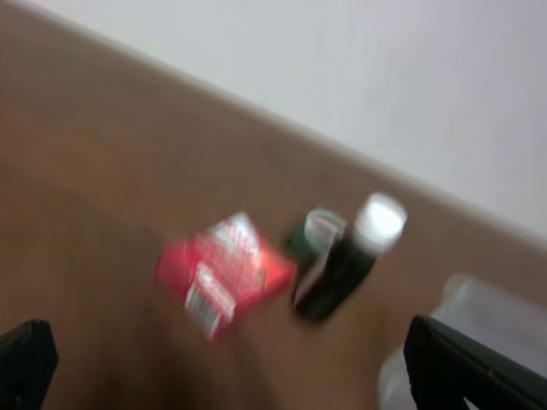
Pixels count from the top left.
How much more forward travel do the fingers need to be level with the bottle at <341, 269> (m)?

0.151

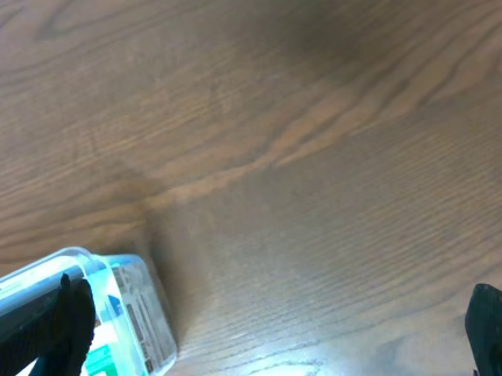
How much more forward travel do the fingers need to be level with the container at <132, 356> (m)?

0.130

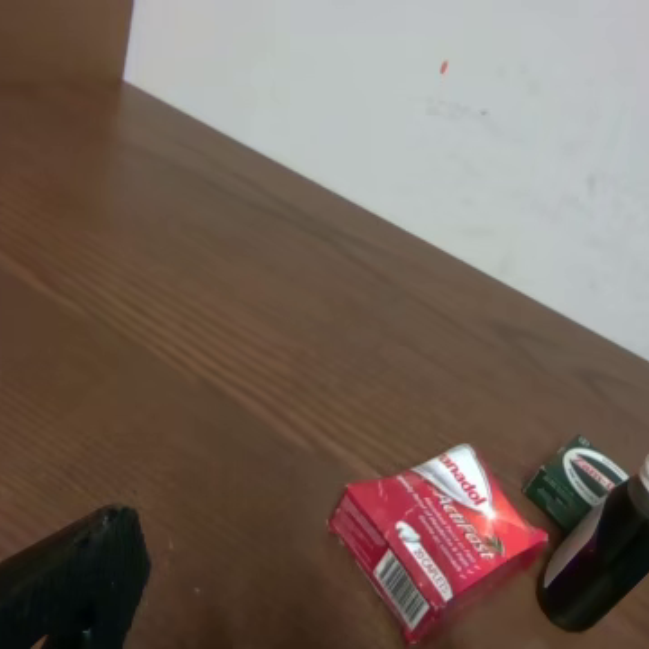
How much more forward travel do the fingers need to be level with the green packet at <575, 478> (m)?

0.212

